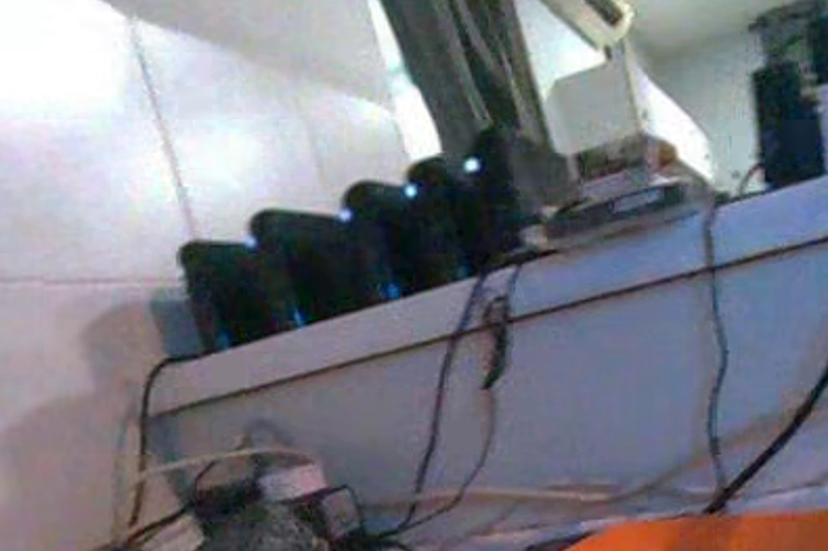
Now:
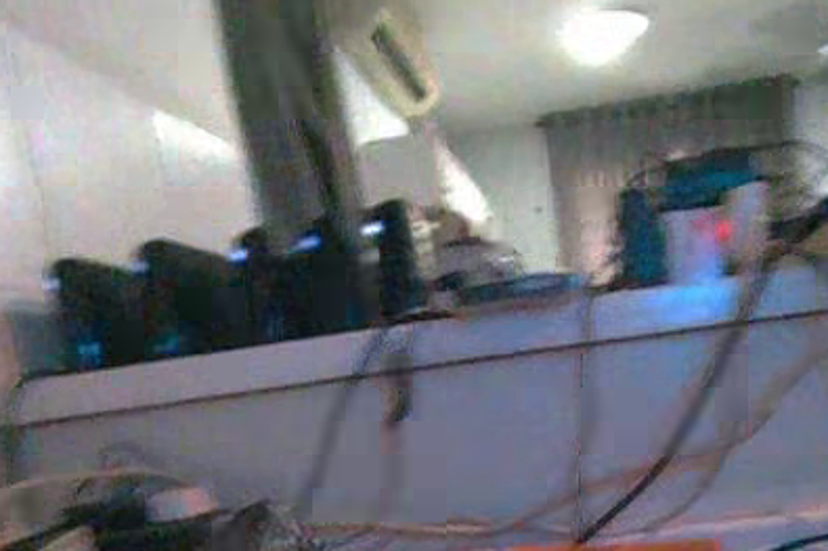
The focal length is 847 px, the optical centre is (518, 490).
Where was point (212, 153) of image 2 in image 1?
[364, 116]
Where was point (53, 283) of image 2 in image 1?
[183, 269]
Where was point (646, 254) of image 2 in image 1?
[796, 145]
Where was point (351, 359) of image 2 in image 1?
[450, 314]
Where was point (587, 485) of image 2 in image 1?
[727, 436]
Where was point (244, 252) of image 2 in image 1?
[349, 212]
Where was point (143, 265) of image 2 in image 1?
[254, 238]
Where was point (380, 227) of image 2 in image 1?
[478, 161]
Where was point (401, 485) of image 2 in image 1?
[517, 449]
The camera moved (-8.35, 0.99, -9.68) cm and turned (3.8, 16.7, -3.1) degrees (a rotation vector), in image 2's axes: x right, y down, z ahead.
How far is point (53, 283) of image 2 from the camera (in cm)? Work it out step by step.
In image 1: (183, 269)
Lens distortion: small
Corrected for the turn = (183, 269) rotated by (-3.8, -16.7, 3.1) degrees = (-126, 267)
Parallax in x = -126 - 53 = -179 px
Pixels from centre = -126 - 518 = -644 px
Depth = (focal length * move right - pixels from centre * move ahead) / parallax = (847 * (-8.35) - (-644) * (-9.68)) / (-179) = (-7072.45 - 6233.92) / (-179) = -13306.37 / (-179) = 74.3 cm
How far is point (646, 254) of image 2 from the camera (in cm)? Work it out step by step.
In image 1: (796, 145)
Lens distortion: small
Corrected for the turn = (796, 145) rotated by (-3.8, -16.7, 3.1) degrees = (552, 233)
Parallax in x = 552 - 646 = -94 px
Pixels from centre = 552 - 518 = 34 px
Depth = (focal length * move right - pixels from centre * move ahead) / parallax = (847 * (-8.35) - 34 * (-9.68)) / (-94) = (-7072.45 - (-329.12)) / (-94) = -6743.33 / (-94) = 71.7 cm
